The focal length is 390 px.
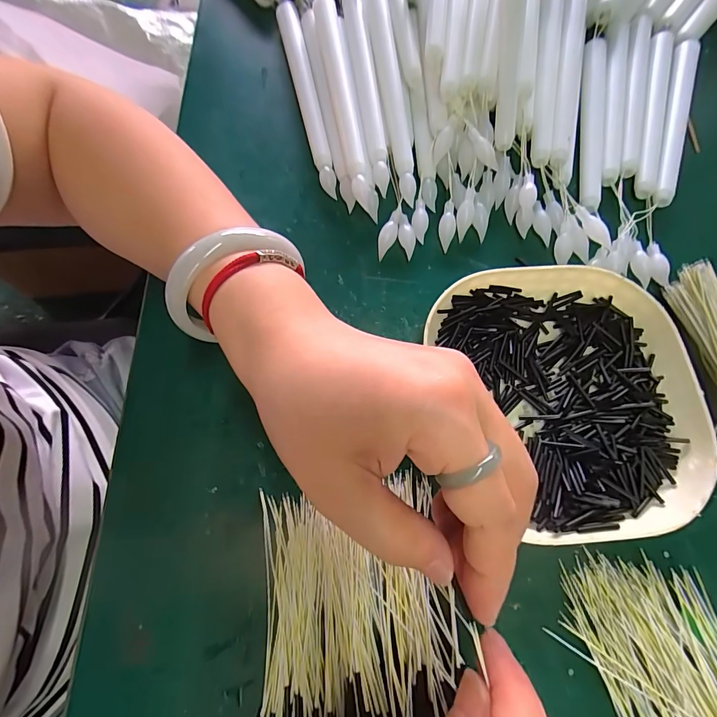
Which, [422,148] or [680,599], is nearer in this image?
[680,599]

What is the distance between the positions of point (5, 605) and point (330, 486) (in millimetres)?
223

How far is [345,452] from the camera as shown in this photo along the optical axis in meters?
0.125

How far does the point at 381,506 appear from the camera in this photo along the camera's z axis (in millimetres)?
129

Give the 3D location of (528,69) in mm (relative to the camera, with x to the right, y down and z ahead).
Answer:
(113, -193, 253)

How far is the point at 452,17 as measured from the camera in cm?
25.8

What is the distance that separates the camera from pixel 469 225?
0.820ft

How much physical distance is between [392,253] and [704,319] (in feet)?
0.591

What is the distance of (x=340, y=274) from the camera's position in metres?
0.243

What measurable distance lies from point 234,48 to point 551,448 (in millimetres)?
370

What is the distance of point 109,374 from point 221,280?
0.959ft

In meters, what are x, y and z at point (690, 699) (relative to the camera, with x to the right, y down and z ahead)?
(0.141, 0.143, 0.173)

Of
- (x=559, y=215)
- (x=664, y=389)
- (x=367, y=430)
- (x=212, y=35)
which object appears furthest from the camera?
(x=212, y=35)

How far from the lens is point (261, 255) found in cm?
16.3

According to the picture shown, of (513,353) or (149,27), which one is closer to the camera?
(513,353)

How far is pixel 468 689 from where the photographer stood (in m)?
0.123

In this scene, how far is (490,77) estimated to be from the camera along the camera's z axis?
250 mm

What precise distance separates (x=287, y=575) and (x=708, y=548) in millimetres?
209

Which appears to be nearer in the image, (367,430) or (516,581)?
(367,430)

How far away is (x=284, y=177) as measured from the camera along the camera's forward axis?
0.264 meters

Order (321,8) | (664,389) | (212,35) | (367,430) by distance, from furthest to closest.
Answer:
(212,35) → (321,8) → (664,389) → (367,430)

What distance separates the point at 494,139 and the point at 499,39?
0.068m

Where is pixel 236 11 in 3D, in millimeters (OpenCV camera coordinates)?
(-102, -290, 316)
